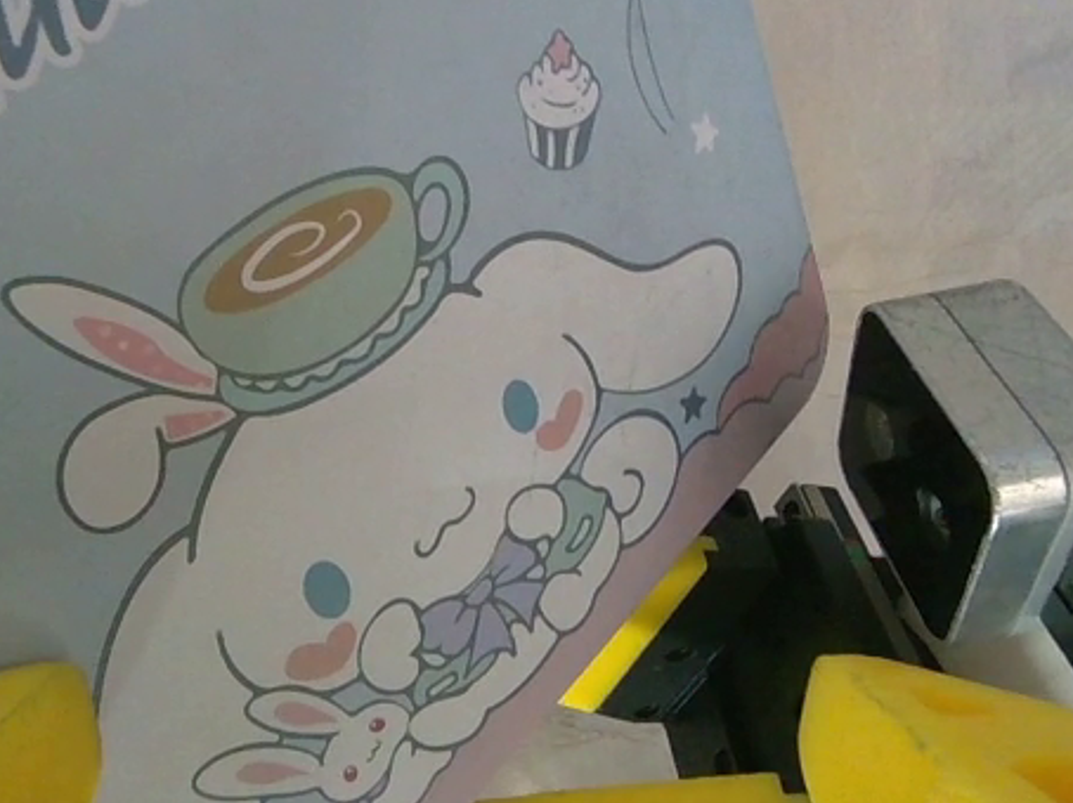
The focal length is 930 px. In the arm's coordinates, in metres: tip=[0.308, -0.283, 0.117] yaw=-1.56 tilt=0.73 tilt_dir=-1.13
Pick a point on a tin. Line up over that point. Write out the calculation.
Tin: at (287, 72)
Going straight down, the gripper lands at: (325, 630)
Error right in the picture ≈ 0.004 m
Error up in the picture ≈ 0.065 m
Picture right, in the arm's axes = (cos(yaw), sin(yaw)) = (cos(-1.56), sin(-1.56)) = (0.011, -1.000)
Picture up, in the arm's axes = (-sin(yaw), cos(yaw)) = (1.000, 0.011)
Move = error right × picture right + error up × picture up = 0.004 × (0.011, -1.000) + 0.065 × (1.000, 0.011) = (0.065, -0.003) m
Goal = tip + move = (0.308, -0.283) + (0.065, -0.003) = (0.373, -0.286) m
Distance to move = √(0.065² + (-0.003)²) = 0.065 m
Already lined up (within 0.02 m)? 0.065 ≥ 0.02, so no
